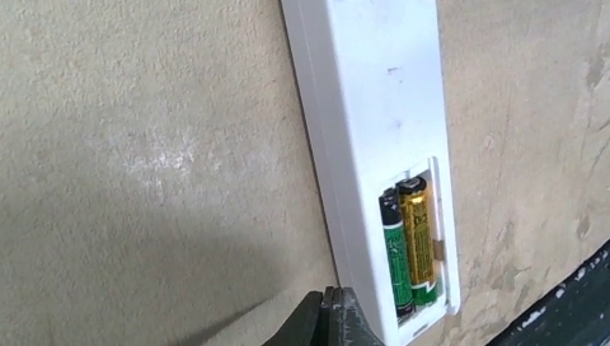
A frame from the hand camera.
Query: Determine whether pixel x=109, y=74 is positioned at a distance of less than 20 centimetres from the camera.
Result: yes
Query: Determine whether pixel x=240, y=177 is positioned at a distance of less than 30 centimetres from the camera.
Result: yes
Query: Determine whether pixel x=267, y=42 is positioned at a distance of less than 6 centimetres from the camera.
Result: no
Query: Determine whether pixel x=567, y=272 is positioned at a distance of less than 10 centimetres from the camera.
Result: no
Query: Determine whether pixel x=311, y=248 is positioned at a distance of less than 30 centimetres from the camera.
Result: yes
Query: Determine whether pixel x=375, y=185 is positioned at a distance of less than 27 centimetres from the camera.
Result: yes
